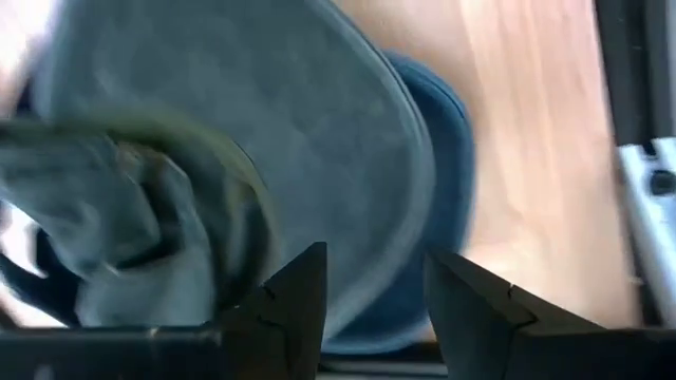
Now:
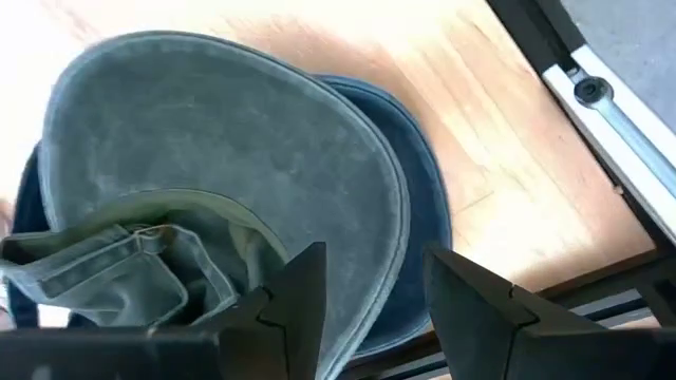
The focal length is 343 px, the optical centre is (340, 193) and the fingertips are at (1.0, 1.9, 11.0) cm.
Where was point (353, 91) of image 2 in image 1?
[418, 81]
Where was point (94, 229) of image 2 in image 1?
[81, 131]
